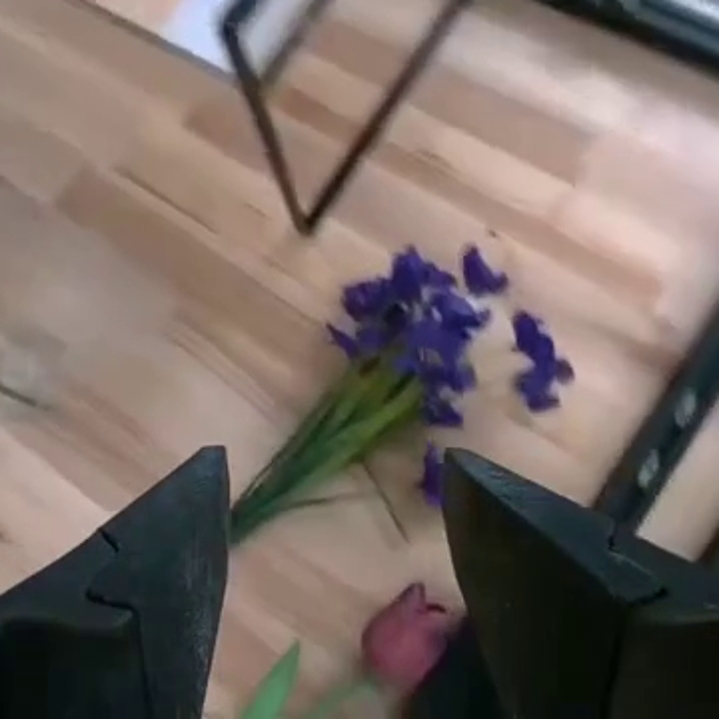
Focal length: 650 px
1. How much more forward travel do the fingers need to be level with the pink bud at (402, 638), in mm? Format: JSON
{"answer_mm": 150}
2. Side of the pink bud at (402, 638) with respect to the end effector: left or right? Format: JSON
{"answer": "right"}
